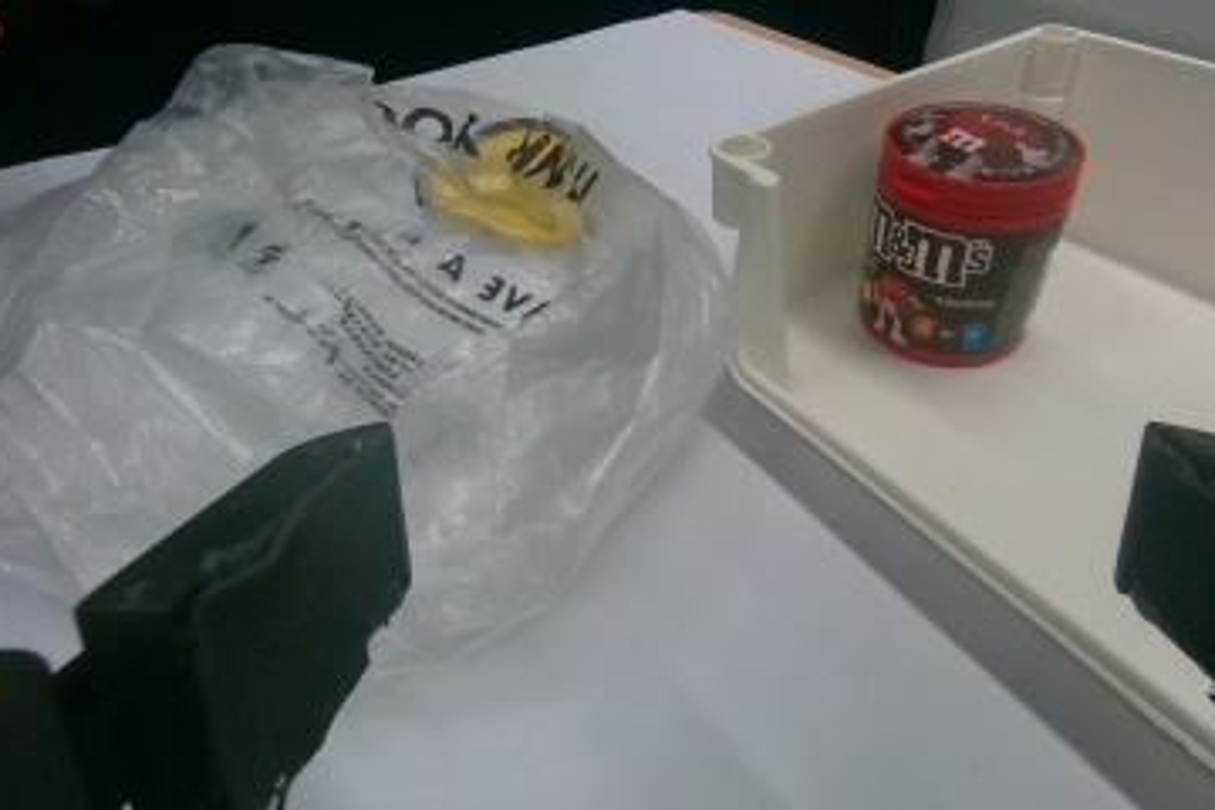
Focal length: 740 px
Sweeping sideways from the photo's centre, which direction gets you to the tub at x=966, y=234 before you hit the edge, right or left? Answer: right
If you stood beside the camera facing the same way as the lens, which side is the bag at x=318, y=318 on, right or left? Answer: left
